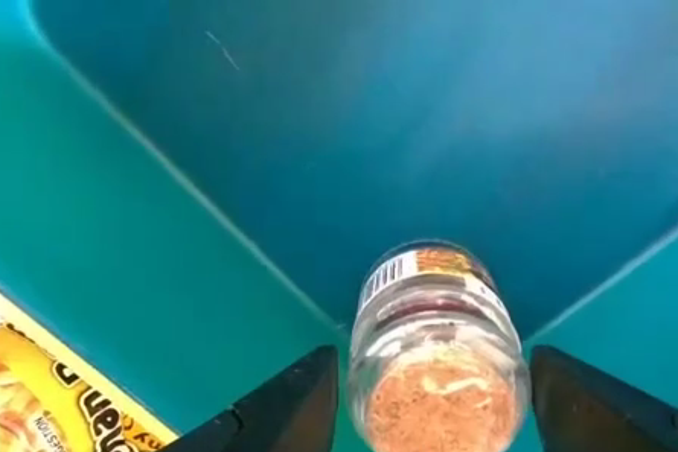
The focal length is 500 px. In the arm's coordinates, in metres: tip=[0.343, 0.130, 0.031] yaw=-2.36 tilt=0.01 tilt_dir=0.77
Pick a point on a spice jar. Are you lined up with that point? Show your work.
Spice jar: at (438, 366)
Spot straight below the gripper: (438, 365)
Error right in the image ≈ -0.001 m
Error up in the image ≈ 0.011 m
Image right, in the arm's axes = (cos(yaw), sin(yaw)) = (cos(-2.36), sin(-2.36)) = (-0.710, -0.704)
Image up, in the arm's axes = (-sin(yaw), cos(yaw)) = (0.704, -0.710)
Move = error right × image right + error up × image up = -0.001 × (-0.710, -0.704) + 0.011 × (0.704, -0.710) = (0.008, -0.007) m
Target = tip + move = (0.343, 0.130) + (0.008, -0.007) = (0.351, 0.123) m
Length of the move = √(0.008² + (-0.007)²) = 0.011 m
Lined up (within 0.02 m)? 0.011 < 0.02, so yes
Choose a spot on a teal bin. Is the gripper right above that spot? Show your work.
Teal bin: at (404, 139)
Spot straight below the gripper: (438, 365)
Error right in the image ≈ -0.007 m
Error up in the image ≈ 0.045 m
Image right, in the arm's axes = (cos(yaw), sin(yaw)) = (cos(-2.36), sin(-2.36)) = (-0.710, -0.704)
Image up, in the arm's axes = (-sin(yaw), cos(yaw)) = (0.704, -0.710)
Move = error right × image right + error up × image up = -0.007 × (-0.710, -0.704) + 0.045 × (0.704, -0.710) = (0.037, -0.027) m
Target = tip + move = (0.343, 0.130) + (0.037, -0.027) = (0.380, 0.103) m
Length of the move = √(0.037² + (-0.027)²) = 0.046 m
Lined up (within 0.02 m)? 0.046 ≥ 0.02, so no
